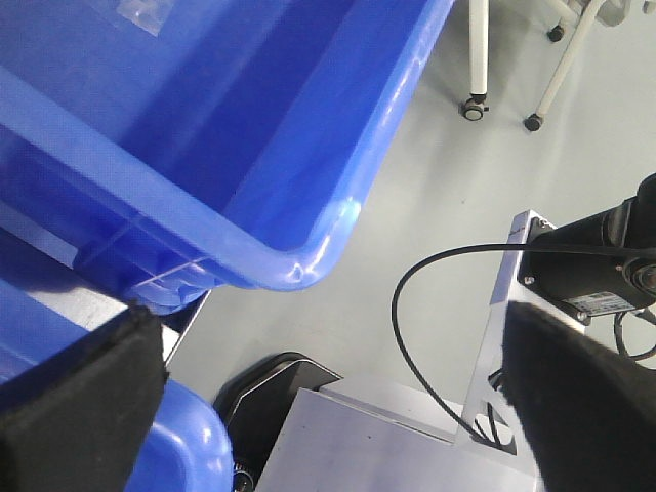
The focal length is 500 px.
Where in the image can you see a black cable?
[401,341]

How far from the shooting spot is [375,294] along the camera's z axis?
1.245 meters

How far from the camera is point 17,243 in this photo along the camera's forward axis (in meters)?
0.262

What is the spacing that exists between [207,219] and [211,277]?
0.182 feet

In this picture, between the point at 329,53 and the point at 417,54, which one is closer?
the point at 417,54

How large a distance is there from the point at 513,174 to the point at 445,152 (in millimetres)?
268

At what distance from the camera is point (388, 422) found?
72.7 centimetres

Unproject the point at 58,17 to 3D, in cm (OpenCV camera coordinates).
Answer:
(-16.6, -12.7, 31.2)

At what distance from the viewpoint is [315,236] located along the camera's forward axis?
0.618 feet

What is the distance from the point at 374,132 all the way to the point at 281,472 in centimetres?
79.5

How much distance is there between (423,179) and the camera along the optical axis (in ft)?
4.710

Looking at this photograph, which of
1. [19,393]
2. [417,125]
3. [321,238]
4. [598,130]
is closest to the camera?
[19,393]

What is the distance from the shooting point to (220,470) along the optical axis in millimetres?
161

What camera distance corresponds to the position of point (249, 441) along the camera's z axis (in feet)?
3.002

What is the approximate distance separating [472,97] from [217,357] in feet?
3.492

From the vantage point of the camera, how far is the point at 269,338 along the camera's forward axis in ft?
3.533

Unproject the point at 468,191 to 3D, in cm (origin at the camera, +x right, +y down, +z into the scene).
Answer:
(41.9, -9.6, 150.5)

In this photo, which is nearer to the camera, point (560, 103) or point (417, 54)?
point (417, 54)
